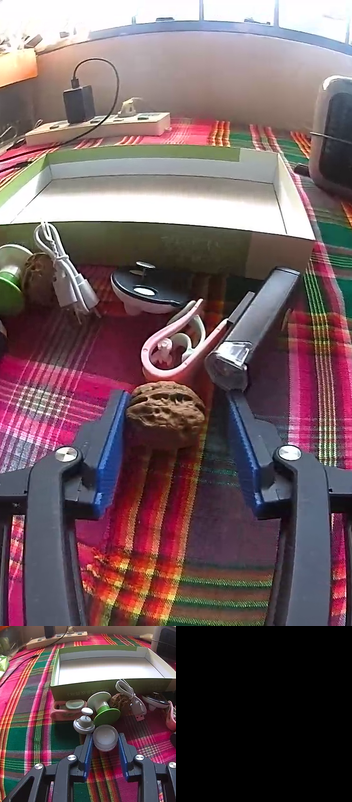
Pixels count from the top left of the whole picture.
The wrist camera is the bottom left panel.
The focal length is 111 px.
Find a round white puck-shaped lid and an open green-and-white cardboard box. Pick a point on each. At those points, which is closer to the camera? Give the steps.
Round white puck-shaped lid: pixel (105, 737), depth ≈ 11.4 cm
Open green-and-white cardboard box: pixel (87, 689), depth ≈ 14.5 cm
Compare the depths: 11.4 < 14.5
Answer: round white puck-shaped lid
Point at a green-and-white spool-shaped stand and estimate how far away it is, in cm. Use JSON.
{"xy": [103, 705], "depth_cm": 12.9}
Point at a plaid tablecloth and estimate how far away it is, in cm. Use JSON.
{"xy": [15, 730], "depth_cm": 12.0}
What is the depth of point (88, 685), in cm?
14.0
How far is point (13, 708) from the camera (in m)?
0.14
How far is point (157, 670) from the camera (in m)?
0.25
